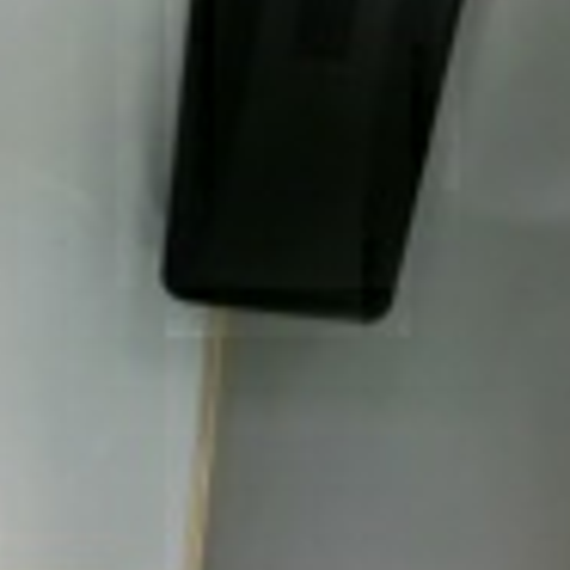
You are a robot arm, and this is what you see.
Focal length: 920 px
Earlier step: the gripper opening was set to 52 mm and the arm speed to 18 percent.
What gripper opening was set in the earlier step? The gripper opening was set to 52 mm.
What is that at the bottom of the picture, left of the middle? It is a thin, straight tan strip running along the edge between two greyish surfaces.
As seen in the photo, which lies farther from the camera: point x=199, y=395 or the point seen at x=309, y=131? Point x=199, y=395, it's more distant.
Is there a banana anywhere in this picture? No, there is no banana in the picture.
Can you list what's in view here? I can see a dark, blocky object with rounded corners, a thin tan strip, and pale grey surfaces on either side of the strip.
